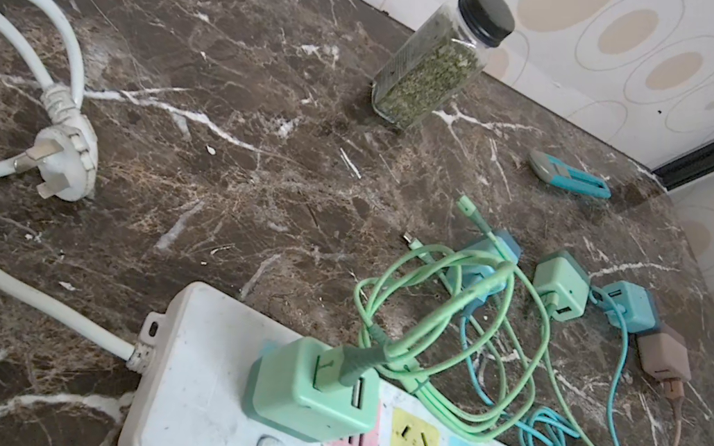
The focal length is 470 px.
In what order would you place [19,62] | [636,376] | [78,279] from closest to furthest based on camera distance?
[78,279] < [19,62] < [636,376]

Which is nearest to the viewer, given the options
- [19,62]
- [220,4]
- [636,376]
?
[19,62]

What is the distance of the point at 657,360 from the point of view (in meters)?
0.524

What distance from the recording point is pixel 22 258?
18.5cm

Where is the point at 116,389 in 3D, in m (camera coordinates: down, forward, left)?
(0.071, 0.191, 0.109)

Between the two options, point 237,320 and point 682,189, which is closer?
point 237,320

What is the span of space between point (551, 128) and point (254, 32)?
423mm

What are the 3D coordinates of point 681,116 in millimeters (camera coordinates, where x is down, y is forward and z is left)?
(-136, 783, -439)

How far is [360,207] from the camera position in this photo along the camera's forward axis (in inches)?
13.91

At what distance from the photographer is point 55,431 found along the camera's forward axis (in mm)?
168

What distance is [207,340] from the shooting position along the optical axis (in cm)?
19.9

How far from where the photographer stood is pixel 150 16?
29.4 centimetres

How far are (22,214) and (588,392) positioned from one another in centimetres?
45.8

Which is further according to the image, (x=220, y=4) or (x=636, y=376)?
(x=636, y=376)

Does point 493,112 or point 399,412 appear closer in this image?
point 399,412

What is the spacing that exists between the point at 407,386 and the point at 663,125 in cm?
69.2

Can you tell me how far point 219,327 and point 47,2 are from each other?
0.513ft

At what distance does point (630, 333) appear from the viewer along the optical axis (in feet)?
1.801

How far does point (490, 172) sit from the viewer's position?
0.501m

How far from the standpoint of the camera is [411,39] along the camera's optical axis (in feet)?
1.295

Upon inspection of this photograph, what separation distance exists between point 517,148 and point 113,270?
18.19 inches

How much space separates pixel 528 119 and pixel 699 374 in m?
0.332

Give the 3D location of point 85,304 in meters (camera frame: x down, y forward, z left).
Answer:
(0.036, 0.196, 0.128)
